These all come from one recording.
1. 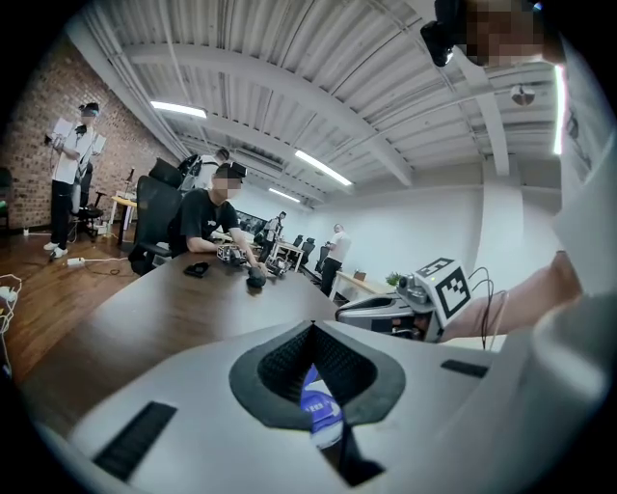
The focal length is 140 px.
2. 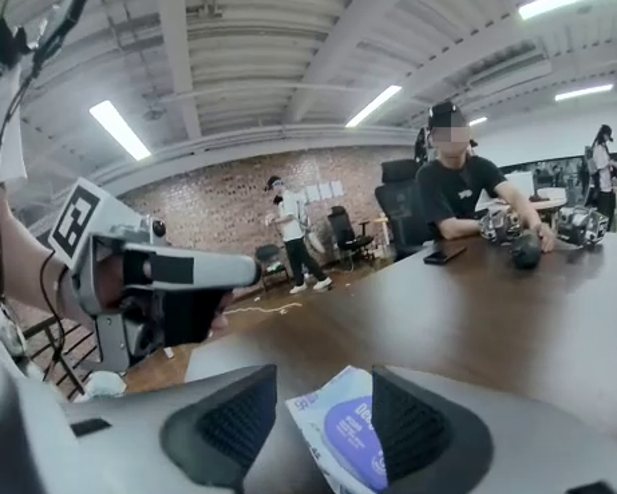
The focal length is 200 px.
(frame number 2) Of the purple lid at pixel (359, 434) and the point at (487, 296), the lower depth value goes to the purple lid at pixel (359, 434).
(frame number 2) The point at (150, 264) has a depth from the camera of 13 centimetres.
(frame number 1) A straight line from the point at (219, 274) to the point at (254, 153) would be 414 centimetres long.
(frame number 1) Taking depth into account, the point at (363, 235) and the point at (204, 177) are 305 centimetres apart.
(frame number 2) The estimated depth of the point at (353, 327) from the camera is 37 centimetres.
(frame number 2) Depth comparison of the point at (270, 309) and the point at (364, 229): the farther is the point at (364, 229).
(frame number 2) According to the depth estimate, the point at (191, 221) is 319 centimetres from the camera.
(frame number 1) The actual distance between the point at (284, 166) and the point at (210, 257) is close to 409 centimetres.
